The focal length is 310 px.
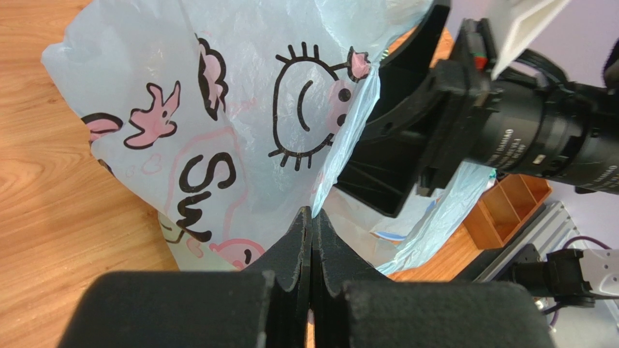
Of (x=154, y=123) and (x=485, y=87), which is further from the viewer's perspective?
(x=154, y=123)

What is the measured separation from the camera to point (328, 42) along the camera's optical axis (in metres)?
0.159

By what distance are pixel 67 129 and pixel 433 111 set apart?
0.386 metres

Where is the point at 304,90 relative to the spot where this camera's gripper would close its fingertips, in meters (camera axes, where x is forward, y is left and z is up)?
(0.019, 0.004, 0.065)

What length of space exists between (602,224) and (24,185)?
3.433 ft

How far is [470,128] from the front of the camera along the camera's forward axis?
152 mm

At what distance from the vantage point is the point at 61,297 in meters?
0.301

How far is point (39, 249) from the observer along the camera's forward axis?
0.304 metres

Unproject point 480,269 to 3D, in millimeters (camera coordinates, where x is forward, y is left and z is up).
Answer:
(581, -311, -172)

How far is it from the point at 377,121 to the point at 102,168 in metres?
0.325

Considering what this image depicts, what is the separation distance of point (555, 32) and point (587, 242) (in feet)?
1.602

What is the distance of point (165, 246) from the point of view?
35.5 centimetres

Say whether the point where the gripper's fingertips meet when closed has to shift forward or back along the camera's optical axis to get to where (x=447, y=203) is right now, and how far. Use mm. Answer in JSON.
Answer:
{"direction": "forward", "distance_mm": 65}

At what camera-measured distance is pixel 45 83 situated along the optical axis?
0.350 metres

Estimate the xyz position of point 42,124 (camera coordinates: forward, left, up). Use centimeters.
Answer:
(33.8, 29.5, 5.7)

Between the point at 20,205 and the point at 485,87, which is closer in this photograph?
the point at 485,87

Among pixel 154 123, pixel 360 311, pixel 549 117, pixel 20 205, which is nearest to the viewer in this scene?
pixel 360 311

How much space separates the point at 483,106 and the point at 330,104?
73 mm

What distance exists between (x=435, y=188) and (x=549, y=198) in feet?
2.518

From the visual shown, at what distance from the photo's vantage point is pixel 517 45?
0.457 feet

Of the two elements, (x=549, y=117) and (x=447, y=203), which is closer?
(x=549, y=117)

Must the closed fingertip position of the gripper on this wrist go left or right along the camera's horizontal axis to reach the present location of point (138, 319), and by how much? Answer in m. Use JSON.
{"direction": "left", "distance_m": 0.017}

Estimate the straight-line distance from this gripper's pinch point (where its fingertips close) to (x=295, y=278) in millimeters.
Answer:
75

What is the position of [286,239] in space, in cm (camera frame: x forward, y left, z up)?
(10.6, 0.9, -2.1)

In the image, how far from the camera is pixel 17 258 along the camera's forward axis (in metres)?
0.295

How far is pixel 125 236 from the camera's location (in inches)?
13.41

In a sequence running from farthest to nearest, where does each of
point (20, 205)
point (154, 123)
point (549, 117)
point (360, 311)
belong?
point (20, 205)
point (154, 123)
point (549, 117)
point (360, 311)
